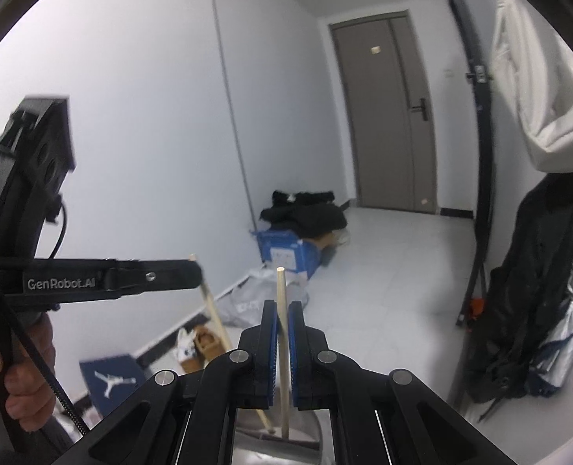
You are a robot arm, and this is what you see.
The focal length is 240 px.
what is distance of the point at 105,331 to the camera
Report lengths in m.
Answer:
Roughly 0.729 m
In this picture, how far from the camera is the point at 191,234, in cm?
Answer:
Roughly 106.7 cm
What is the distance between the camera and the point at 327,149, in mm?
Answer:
Roughly 2069 mm
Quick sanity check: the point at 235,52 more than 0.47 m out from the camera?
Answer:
Yes
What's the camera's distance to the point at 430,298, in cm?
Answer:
Roughly 103.0 cm
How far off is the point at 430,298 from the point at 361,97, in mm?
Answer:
Roughly 1925 mm
